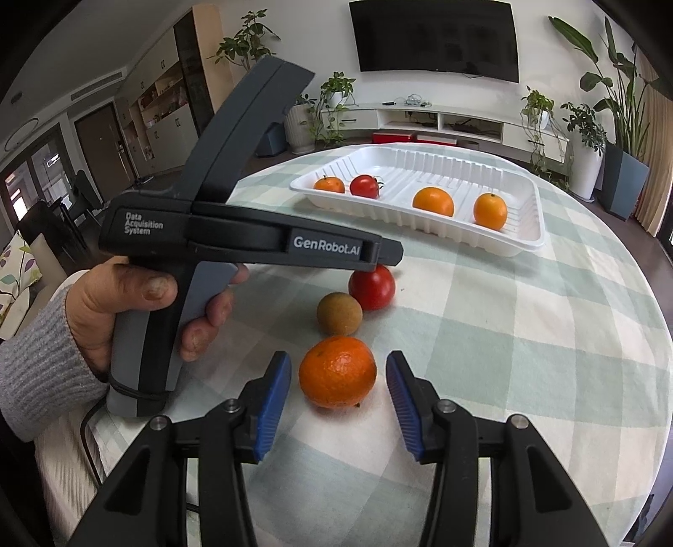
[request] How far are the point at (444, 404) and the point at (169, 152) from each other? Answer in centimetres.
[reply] 478.6 cm.
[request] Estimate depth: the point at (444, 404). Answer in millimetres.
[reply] 74 mm.
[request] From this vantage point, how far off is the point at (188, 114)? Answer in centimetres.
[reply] 246.4 cm.
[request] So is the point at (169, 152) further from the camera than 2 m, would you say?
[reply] Yes.
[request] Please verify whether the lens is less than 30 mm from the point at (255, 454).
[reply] No.
